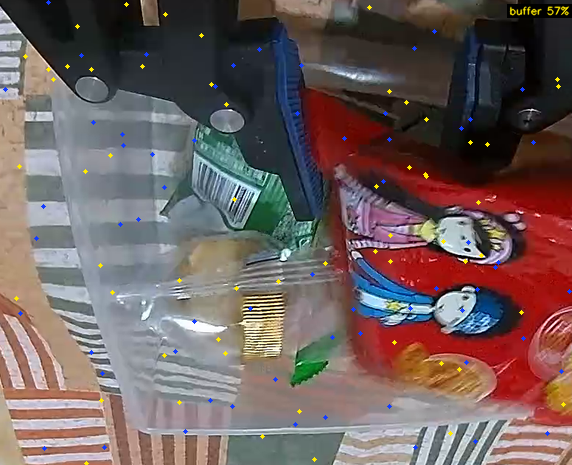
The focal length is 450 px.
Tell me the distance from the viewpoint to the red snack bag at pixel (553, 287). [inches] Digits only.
3.3
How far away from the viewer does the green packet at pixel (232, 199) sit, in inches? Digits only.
5.3
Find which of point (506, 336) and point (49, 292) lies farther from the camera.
point (49, 292)
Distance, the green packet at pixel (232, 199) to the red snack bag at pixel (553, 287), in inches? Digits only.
3.5
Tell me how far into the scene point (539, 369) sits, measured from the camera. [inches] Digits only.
3.7
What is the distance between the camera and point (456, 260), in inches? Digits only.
3.6
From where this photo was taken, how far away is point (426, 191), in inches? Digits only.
3.5
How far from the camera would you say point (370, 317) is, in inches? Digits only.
4.0
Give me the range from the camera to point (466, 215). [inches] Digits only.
3.4
